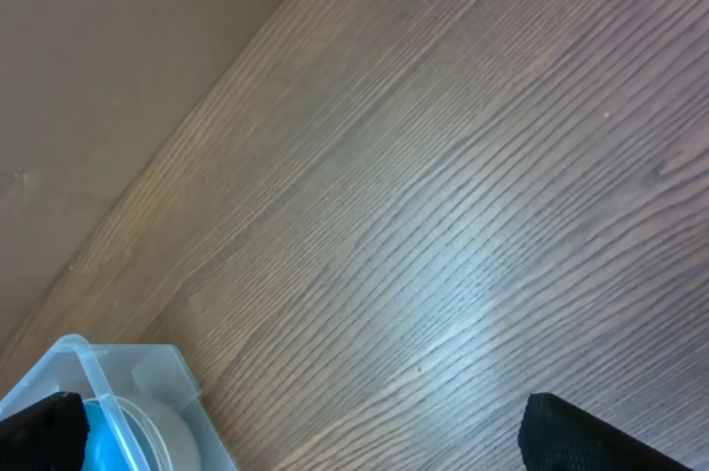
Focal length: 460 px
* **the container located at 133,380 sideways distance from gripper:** left by 17.7 cm
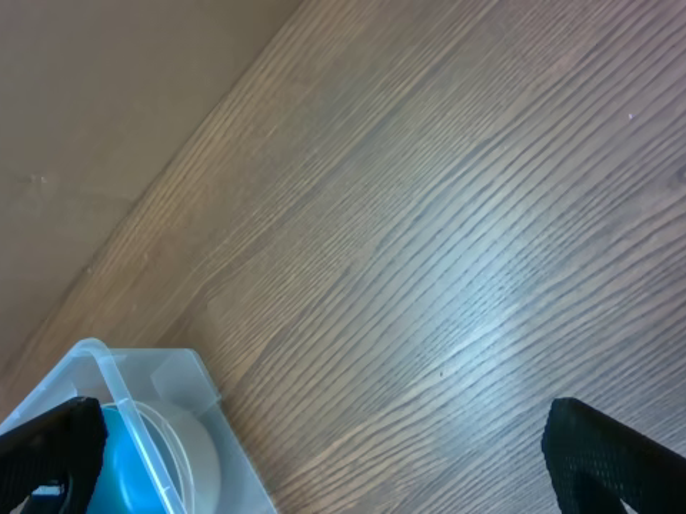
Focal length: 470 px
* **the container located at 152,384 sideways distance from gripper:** left by 17.7 cm
